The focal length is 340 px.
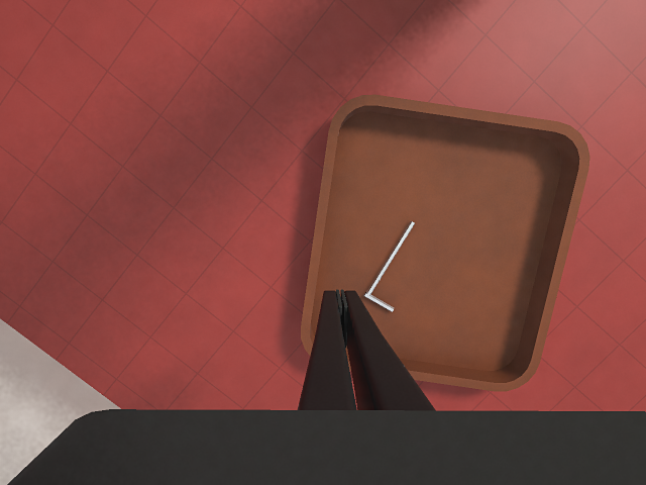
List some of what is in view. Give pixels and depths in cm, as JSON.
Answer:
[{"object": "tray", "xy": [460, 238], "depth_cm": 27.1}, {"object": "hex key", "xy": [385, 268], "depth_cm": 27.2}]

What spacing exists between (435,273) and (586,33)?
0.687ft

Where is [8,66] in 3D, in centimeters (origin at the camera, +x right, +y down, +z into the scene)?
(-24.3, -13.6, 26.2)

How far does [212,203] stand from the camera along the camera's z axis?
0.274 metres

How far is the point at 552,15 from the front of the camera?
250 millimetres

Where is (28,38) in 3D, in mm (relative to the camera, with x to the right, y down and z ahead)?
(-225, -155, 258)

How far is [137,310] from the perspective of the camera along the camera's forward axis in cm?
28.8

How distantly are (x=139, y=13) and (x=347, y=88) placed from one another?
0.166 m

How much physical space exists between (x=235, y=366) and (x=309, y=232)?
0.133 meters

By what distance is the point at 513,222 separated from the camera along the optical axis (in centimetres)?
26.9

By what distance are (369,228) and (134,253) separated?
195 millimetres

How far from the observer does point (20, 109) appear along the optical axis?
0.266 meters

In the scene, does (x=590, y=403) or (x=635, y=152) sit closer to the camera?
(x=635, y=152)

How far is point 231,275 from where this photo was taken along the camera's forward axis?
28.2 cm

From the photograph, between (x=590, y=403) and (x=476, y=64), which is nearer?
(x=476, y=64)

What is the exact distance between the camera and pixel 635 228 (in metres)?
0.271

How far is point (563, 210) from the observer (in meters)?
0.253
